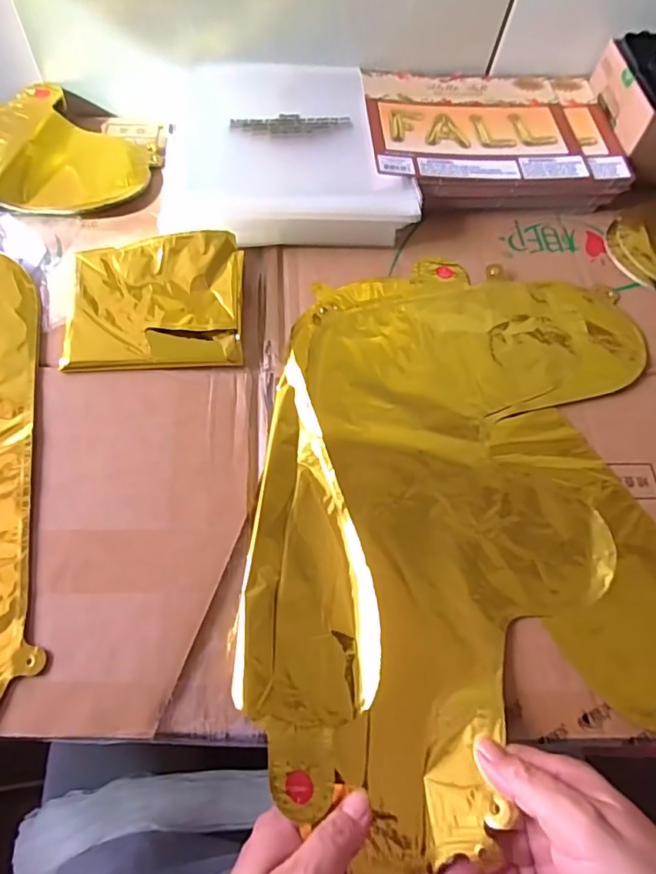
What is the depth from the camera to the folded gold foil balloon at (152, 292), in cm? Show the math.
Edge pixels: (71, 303), (242, 303)
Physical span across the view ~ 13.7 cm
Apparent span = 242 - 71 = 171 px
Focal length ~ 530 px
Depth = focal length * physical span / apparent span = 530 * 13.7 / 171 = 42.5 cm
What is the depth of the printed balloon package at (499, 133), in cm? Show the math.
Edge pixels: (371, 142), (622, 148)
Physical span across the view ~ 24.1 cm
Apparent span = sqrt((622 - 371)**2 + (148 - 142)**2) = 251 px
Depth = focal length * physical span / apparent span = 530 * 24.1 / 251 = 50.9 cm
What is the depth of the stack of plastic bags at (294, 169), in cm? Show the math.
Edge pixels: (161, 192), (420, 192)
Physical span across the view ~ 24.4 cm
Apparent span = 420 - 161 = 259 px
Depth = focal length * physical span / apparent span = 530 * 24.4 / 259 = 49.9 cm
